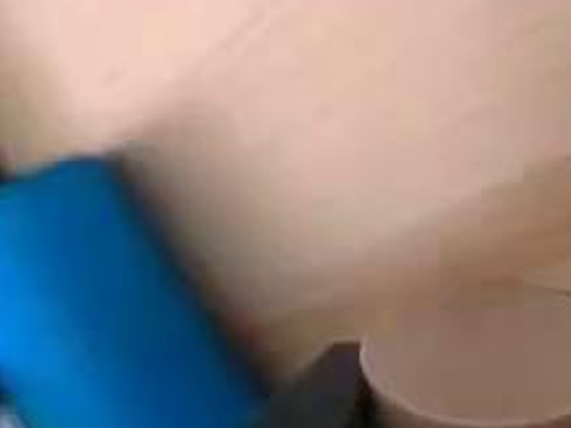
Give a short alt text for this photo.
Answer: Blurry close-up of a blue block and a tan rounded object
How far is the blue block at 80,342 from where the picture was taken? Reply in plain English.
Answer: 11.8 cm or so.
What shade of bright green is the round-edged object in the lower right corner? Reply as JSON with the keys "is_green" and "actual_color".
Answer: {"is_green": false, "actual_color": "tan"}
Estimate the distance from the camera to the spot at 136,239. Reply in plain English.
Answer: I'd estimate 12.6 cm.
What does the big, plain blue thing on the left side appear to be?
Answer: A block
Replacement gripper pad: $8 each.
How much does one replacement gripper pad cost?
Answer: $8
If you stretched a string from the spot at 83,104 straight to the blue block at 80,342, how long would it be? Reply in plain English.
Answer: About 3.8 cm apart.
